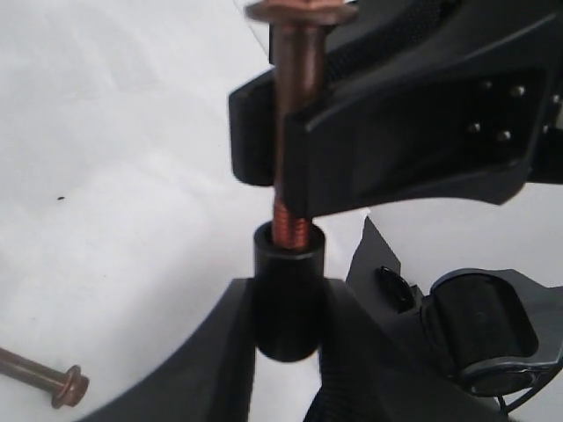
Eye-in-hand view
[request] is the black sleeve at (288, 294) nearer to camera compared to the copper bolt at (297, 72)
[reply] No
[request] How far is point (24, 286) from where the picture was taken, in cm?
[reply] ~22cm
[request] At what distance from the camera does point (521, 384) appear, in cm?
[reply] ~31cm
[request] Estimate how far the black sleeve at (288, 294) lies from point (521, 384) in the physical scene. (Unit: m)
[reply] ~0.30m
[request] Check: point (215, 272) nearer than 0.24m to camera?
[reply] No
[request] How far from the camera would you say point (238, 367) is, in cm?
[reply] ~9cm
